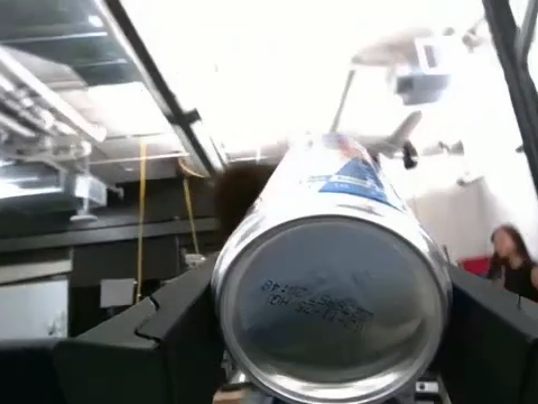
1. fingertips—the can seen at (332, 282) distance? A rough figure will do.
1 inch
